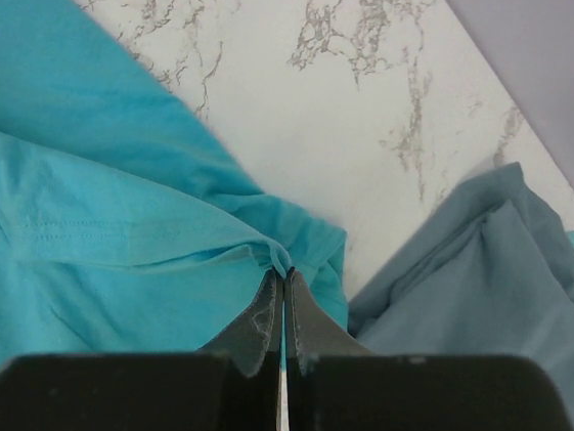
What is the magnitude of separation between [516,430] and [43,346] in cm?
23.2

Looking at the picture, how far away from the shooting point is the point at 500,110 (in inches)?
13.60

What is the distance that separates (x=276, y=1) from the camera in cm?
26.7

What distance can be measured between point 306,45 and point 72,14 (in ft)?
0.467

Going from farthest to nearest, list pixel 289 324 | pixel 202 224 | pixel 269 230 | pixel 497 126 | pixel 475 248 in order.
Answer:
pixel 497 126 → pixel 475 248 → pixel 269 230 → pixel 202 224 → pixel 289 324

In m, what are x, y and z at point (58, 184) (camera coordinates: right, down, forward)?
(-0.113, -0.015, 0.198)

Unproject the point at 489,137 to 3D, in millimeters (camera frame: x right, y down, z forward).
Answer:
(174, -67, 341)

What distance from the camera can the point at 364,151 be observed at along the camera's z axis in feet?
0.970

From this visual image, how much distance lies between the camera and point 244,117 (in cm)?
26.1

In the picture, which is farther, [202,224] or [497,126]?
[497,126]

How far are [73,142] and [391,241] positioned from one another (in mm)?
224

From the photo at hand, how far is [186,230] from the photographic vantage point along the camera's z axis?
0.205 m

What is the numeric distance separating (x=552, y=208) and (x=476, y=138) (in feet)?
0.307

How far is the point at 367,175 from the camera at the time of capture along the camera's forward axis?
297 mm

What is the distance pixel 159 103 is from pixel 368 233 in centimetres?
17.0

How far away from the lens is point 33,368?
1.31 inches

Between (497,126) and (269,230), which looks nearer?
(269,230)

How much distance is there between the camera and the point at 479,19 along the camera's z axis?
316mm

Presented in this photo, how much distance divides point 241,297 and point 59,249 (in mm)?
97

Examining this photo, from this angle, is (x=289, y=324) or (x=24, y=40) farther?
(x=24, y=40)

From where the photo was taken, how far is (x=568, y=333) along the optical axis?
0.944 ft

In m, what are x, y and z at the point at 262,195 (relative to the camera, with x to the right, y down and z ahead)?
(-0.016, -0.013, 0.257)

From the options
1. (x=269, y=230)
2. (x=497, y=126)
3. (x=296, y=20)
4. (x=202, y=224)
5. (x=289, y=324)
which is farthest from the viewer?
(x=497, y=126)
